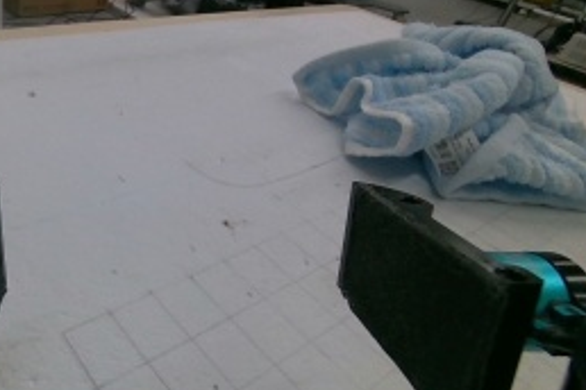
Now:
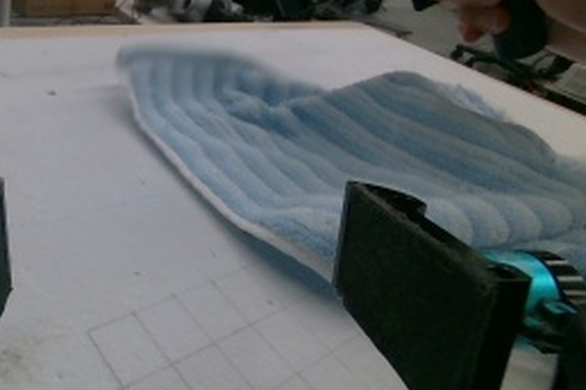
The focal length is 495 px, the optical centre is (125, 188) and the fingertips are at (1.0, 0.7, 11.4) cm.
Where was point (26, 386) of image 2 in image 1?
out of view
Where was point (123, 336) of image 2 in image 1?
[99, 336]
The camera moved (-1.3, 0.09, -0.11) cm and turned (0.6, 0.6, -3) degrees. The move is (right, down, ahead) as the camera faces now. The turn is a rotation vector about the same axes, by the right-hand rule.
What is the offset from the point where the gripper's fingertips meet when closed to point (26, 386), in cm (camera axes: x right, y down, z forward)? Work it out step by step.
Match in image 1: out of view, so can't triangulate
Depth ≈ 15.0 cm
Right of the camera = (x − centre x) × depth / focal length = (26 − 125) × 15.0 / 495 = -3.0 cm
Down from the camera = (y − centre y) × depth / focal length = (386 − 188) × 15.0 / 495 = 6.0 cm
Offset = (right, down, depth) − fingertips = (-3.0, 6.0, 15.0) − (1.0, 0.7, 11.4) = (-4.0, 5.3, 3.6) cm
Would closing now pinch that exact spot? no
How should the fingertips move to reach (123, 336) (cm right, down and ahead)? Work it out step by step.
Match in image 1: (99, 336)
Lens distortion: small
Corrected for the turn = (99, 336) rotated by (-0.6, -0.6, 3) degrees = (86, 340)
Shift in x = 86 − 123 = -37 px
Pixels from centre = 86 − 125 = -39 px
Depth = (focal length × move right − pixels from centre × move ahead) / shift = (495 × (-1.3) − (-39) × (-0.11)) / (-37) = (-643.5 − 4.29) / (-37) = -647.79 / (-37) = 17.5 cm
Right of the camera = (x − centre x) × depth / focal length = (123 − 125) × 17.5 / 495 = -0.1 cm
Down from the camera = (y − centre y) × depth / focal length = (336 − 188) × 17.5 / 495 = 5.2 cm
Offset = (right, down, depth) − fingertips = (-0.1, 5.2, 17.5) − (1.0, 0.7, 11.4) = (-1.1, 4.5, 6.1) cm
Would closing now pinch that exact spot? no
